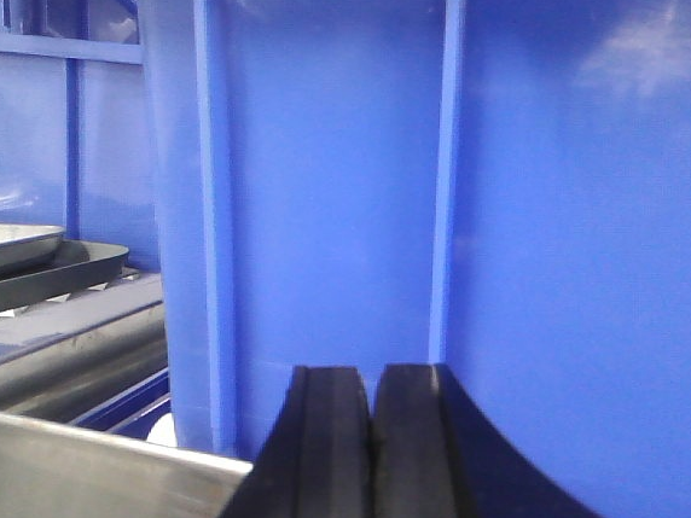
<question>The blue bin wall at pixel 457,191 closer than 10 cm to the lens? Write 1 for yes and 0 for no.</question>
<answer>0</answer>
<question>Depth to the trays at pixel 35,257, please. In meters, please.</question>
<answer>It's 0.465 m away.</answer>
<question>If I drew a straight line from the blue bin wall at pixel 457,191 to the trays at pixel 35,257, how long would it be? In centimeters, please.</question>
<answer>Looks like 39.9 cm.</answer>
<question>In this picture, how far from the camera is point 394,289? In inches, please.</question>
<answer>I'd estimate 7.3 in.</answer>
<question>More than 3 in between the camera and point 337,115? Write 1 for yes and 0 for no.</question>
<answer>1</answer>
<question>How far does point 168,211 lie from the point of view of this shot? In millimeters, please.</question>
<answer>Roughly 202 mm from the viewpoint.</answer>
